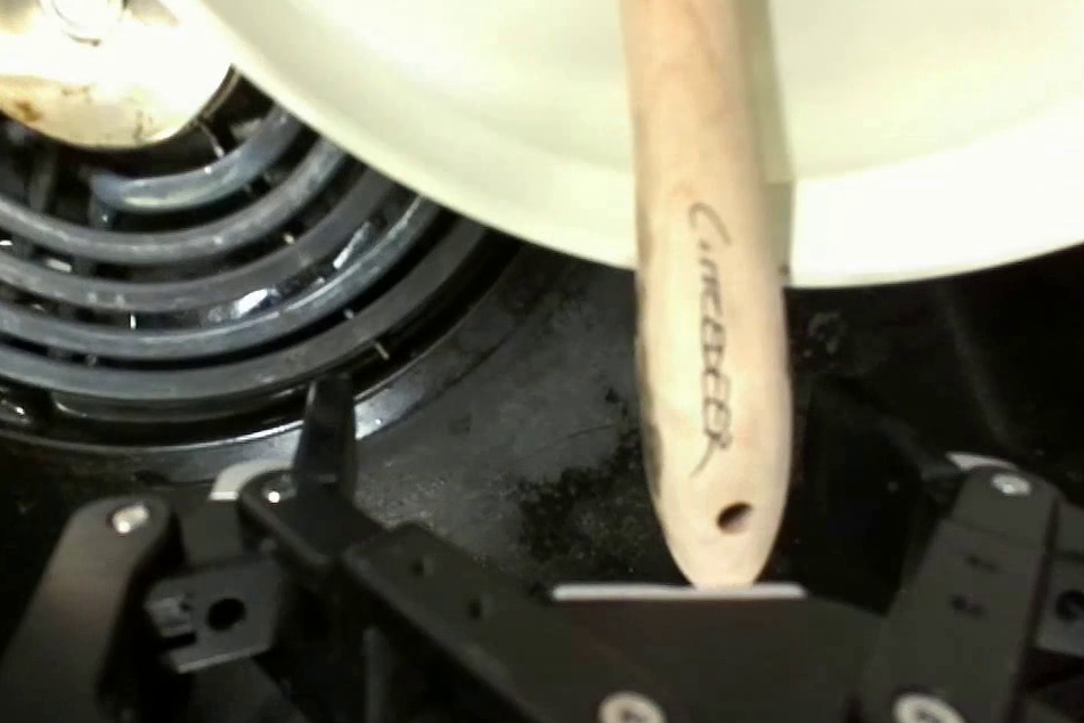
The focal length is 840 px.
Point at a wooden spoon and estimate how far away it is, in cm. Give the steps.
Position in the image: (704, 316)
Edges: (637, 253), (782, 244)
Apparent span = √((782 − 637)² + (253 − 244)²) = 145 px
Real span ≈ 2.2 cm
Distance from the camera = focal length × real span ÷ apparent span = 840 × 2.2 ÷ 145 = 12.7 cm
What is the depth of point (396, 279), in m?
0.20
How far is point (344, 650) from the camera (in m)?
0.10
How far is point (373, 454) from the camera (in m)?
0.23
